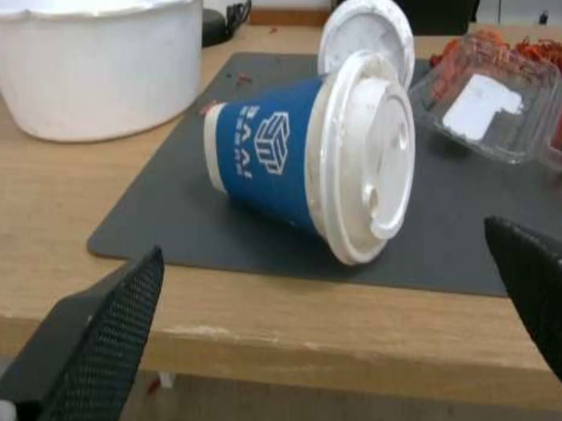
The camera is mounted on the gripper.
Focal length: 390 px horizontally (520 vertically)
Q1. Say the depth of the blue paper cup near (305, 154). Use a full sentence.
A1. The blue paper cup near (305, 154) lies at roughly 20.3 cm from the camera.

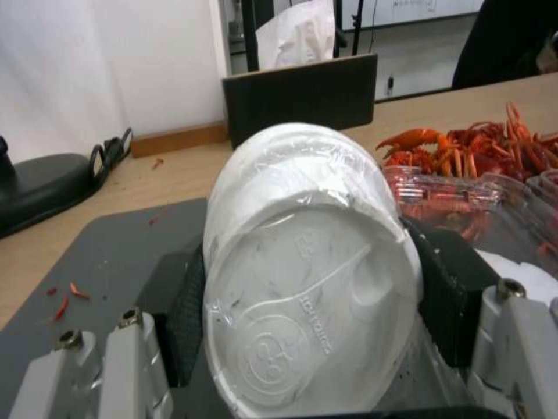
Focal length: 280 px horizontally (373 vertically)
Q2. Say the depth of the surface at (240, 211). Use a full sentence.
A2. The surface at (240, 211) lies at roughly 10.0 cm from the camera.

